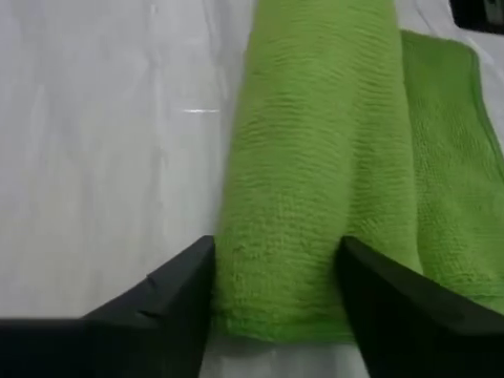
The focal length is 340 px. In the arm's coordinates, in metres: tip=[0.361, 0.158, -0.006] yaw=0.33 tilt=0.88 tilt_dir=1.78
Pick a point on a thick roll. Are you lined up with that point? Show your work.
Thick roll: at (315, 158)
Going straight down, the gripper lands at: (280, 248)
Gap right in the picture: about 0.010 m
Gap up in the picture: about 0.027 m
Picture right, in the arm's axes = (cos(yaw), sin(yaw)) = (cos(0.33), sin(0.33)) = (0.946, 0.324)
Picture up, in the arm's axes = (-sin(yaw), cos(yaw)) = (-0.324, 0.946)
Move = gap right * picture right + gap up * picture up = 0.010 * (0.946, 0.324) + 0.027 * (-0.324, 0.946) = (0.001, 0.029) m
New position = tip + move = (0.361, 0.158) + (0.001, 0.029) = (0.362, 0.187) m
Length of the move = sqrt(0.001^2 + 0.029^2) = 0.029 m
Lined up (within 0.02 m)? 0.029 >= 0.02, so no
